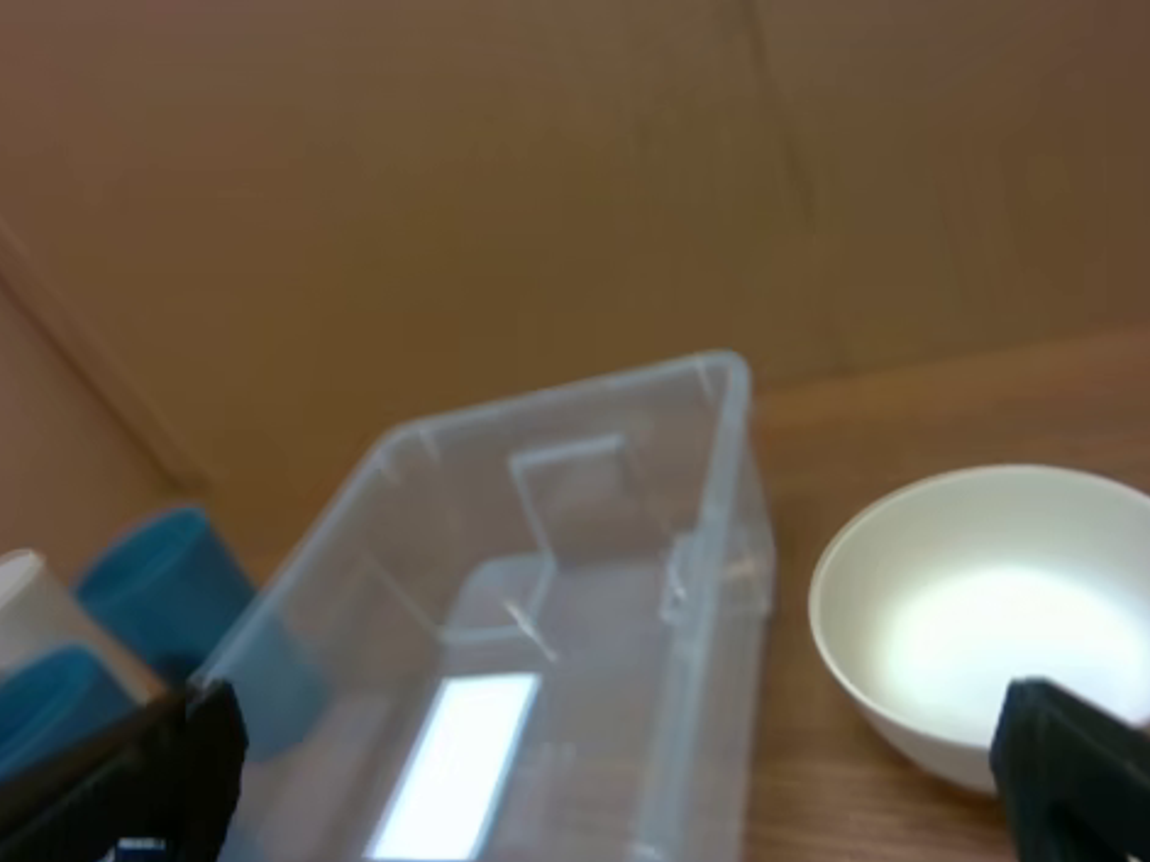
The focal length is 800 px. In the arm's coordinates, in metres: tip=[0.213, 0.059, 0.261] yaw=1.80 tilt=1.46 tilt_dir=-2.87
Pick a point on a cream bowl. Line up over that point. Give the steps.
Cream bowl: at (1014, 572)
Where the gripper would land: below the image
Offset right in the image ~ 0.127 m
Offset up in the image ~ 0.256 m
Image right, in the arm's axes = (cos(yaw), sin(yaw)) = (cos(1.80), sin(1.80)) = (-0.227, 0.974)
Image up, in the arm's axes = (-sin(yaw), cos(yaw)) = (-0.974, -0.227)
Move = offset right * image right + offset up * image up = 0.127 * (-0.227, 0.974) + 0.256 * (-0.974, -0.227) = (-0.278, 0.066) m
New position = tip + move = (0.213, 0.059) + (-0.278, 0.066) = (-0.065, 0.125) m
Distance to move = sqrt((-0.278)**2 + 0.066**2) = 0.286 m
Lined up already (within 0.02 m)? 0.286 >= 0.02, so no
